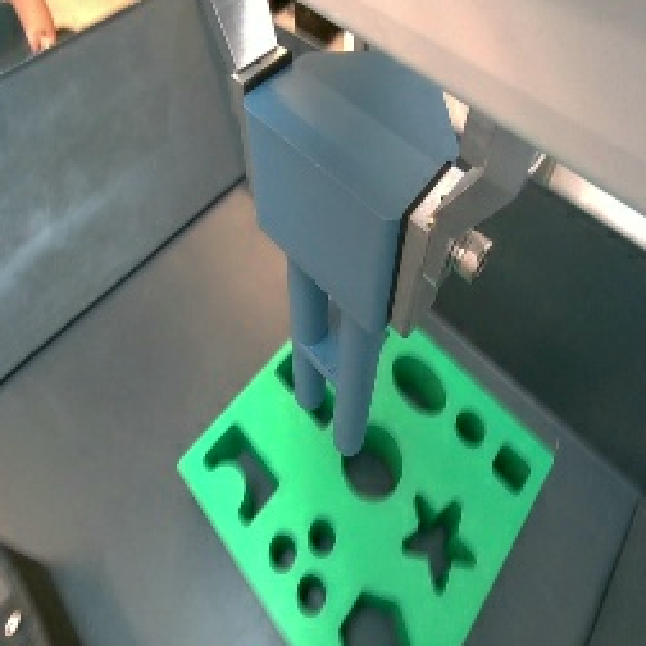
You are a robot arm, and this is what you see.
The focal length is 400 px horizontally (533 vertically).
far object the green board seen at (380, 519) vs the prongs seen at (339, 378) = The green board.
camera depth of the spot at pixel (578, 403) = 384 mm.
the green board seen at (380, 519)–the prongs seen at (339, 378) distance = 168 mm.
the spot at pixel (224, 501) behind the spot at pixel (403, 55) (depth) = 246 mm.
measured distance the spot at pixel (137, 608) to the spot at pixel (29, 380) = 233 mm.
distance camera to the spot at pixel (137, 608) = 333 mm.
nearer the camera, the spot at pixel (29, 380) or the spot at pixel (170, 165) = The spot at pixel (29, 380).
